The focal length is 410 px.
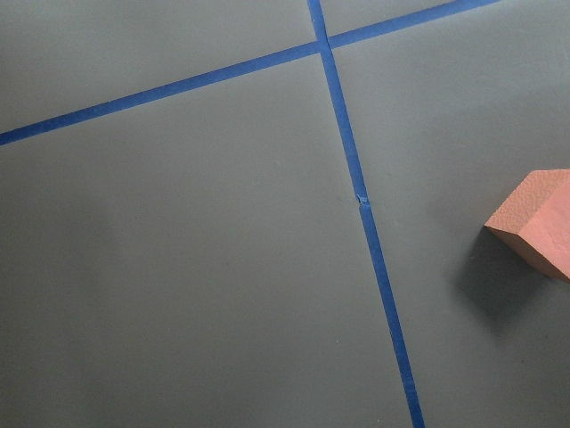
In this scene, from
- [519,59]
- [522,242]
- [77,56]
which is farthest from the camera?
[77,56]

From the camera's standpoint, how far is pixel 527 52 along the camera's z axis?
13.16 inches

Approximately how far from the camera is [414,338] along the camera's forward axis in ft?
1.183

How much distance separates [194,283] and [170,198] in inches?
3.09

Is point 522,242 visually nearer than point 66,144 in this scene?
Yes

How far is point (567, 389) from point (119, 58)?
481 millimetres

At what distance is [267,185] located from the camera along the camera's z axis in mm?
357

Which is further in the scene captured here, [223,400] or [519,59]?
[223,400]

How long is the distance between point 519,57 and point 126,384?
441 mm

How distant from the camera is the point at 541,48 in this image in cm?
33.3

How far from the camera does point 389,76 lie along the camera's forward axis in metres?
0.343

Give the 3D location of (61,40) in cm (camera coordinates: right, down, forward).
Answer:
(-19.4, -15.2, 35.7)

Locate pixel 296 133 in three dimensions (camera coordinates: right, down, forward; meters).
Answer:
(0.009, -0.070, 0.351)

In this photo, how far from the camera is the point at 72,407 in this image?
1.263 ft

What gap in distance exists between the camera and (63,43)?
0.357 meters

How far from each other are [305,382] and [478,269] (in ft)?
0.589

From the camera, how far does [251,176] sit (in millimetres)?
357

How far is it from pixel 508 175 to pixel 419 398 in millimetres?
206

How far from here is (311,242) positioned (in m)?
0.359

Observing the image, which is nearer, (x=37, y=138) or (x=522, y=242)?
(x=522, y=242)

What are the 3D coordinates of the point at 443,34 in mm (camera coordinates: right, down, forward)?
(128, -148, 337)

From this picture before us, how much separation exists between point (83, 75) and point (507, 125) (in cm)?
36.1

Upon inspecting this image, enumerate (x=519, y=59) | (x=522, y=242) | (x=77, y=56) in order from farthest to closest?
1. (x=77, y=56)
2. (x=519, y=59)
3. (x=522, y=242)
